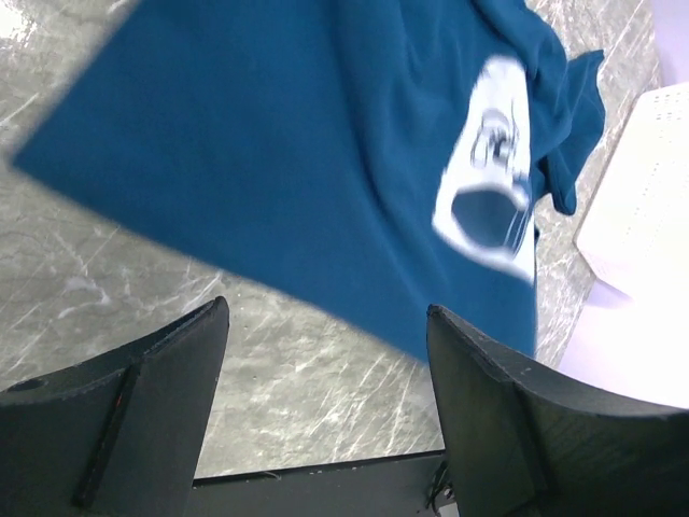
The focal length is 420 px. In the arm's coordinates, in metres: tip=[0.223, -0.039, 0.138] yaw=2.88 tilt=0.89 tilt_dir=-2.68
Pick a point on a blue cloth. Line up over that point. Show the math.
Blue cloth: at (355, 155)
Going straight down, the gripper lands at: (180, 234)
Error right in the image ≈ 0.127 m
Error up in the image ≈ 0.037 m
Image right, in the arm's axes = (cos(yaw), sin(yaw)) = (cos(2.88), sin(2.88)) = (-0.966, 0.259)
Image up, in the arm's axes = (-sin(yaw), cos(yaw)) = (-0.259, -0.966)
Move = error right × image right + error up × image up = 0.127 × (-0.966, 0.259) + 0.037 × (-0.259, -0.966) = (-0.132, -0.003) m
Target = tip + move = (0.223, -0.039) + (-0.132, -0.003) = (0.091, -0.042) m
Distance to move = √((-0.132)² + (-0.003)²) = 0.132 m
Lined up before the move (within 0.02 m)? 0.132 ≥ 0.02, so no
